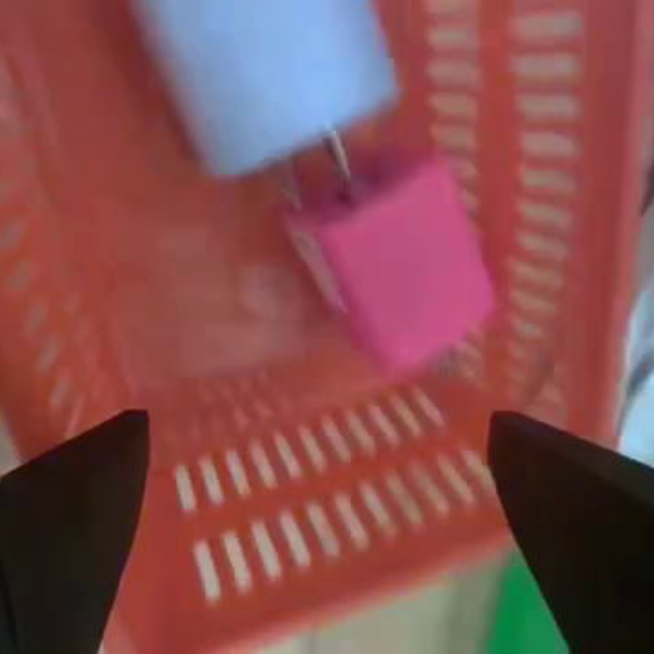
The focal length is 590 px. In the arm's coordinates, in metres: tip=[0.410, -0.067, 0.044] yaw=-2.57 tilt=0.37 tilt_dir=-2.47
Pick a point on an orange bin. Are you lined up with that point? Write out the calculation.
Orange bin: at (131, 287)
Going straight down, the gripper lands at: (233, 342)
Offset right in the image ≈ -0.025 m
Offset up in the image ≈ 0.017 m
Image right, in the arm's axes = (cos(yaw), sin(yaw)) = (cos(-2.57), sin(-2.57)) = (-0.841, -0.541)
Image up, in the arm's axes = (-sin(yaw), cos(yaw)) = (0.541, -0.841)
Move = offset right × image right + offset up × image up = -0.025 × (-0.841, -0.541) + 0.017 × (0.541, -0.841) = (0.030, -0.001) m
Target = tip + move = (0.410, -0.067) + (0.030, -0.001) = (0.440, -0.068) m
Distance to move = √(0.030² + (-0.001)²) = 0.030 m
Lined up (within 0.02 m)? 0.030 ≥ 0.02, so no
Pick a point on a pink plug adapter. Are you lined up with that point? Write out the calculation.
Pink plug adapter: at (386, 244)
Going straight down, the gripper lands at: (233, 342)
Offset right in the image ≈ 0.022 m
Offset up in the image ≈ 0.031 m
Image right, in the arm's axes = (cos(yaw), sin(yaw)) = (cos(-2.57), sin(-2.57)) = (-0.841, -0.541)
Image up, in the arm's axes = (-sin(yaw), cos(yaw)) = (0.541, -0.841)
Move = offset right × image right + offset up × image up = 0.022 × (-0.841, -0.541) + 0.031 × (0.541, -0.841) = (-0.002, -0.038) m
Target = tip + move = (0.410, -0.067) + (-0.002, -0.038) = (0.408, -0.105) m
Distance to move = √((-0.002)² + (-0.038)²) = 0.038 m
Lined up (within 0.02 m)? 0.038 ≥ 0.02, so no
